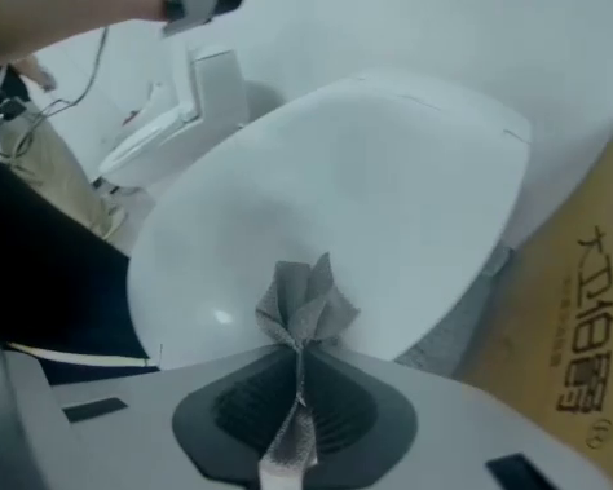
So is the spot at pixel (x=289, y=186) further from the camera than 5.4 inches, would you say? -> yes
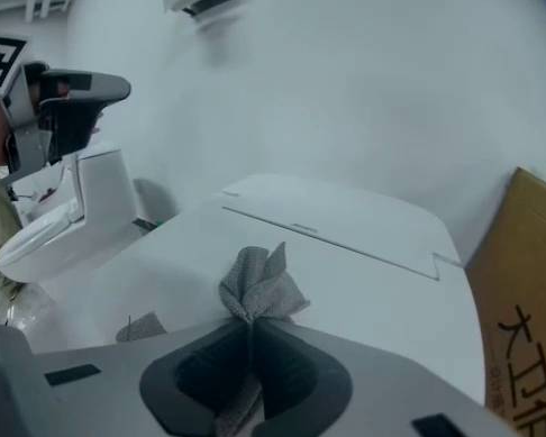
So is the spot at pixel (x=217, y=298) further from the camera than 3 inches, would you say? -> yes
